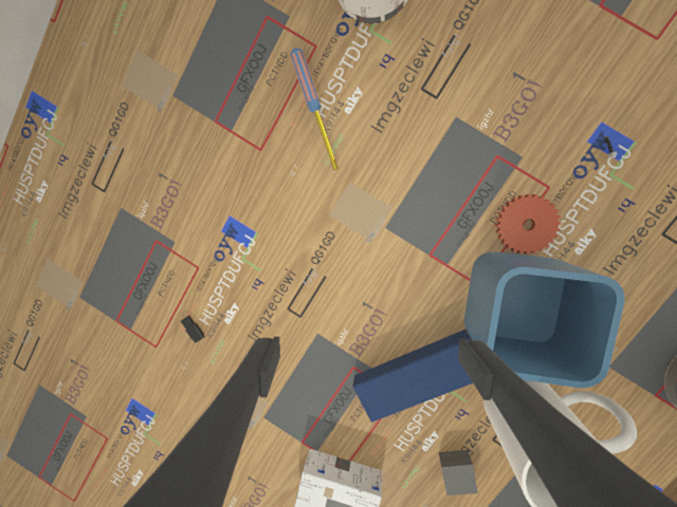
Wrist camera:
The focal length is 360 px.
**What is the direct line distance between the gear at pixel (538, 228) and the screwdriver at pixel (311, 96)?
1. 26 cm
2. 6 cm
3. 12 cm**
1

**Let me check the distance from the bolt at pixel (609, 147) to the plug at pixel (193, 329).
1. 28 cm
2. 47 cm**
2

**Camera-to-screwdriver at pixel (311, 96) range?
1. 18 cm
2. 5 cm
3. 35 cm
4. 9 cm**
3

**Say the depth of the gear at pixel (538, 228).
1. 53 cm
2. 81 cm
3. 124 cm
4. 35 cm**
4

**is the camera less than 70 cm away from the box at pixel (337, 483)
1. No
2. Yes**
2

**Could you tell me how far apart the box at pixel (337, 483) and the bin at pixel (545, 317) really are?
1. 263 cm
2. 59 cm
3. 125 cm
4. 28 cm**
4

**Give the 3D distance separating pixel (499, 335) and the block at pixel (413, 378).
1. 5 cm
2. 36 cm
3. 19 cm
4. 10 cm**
4

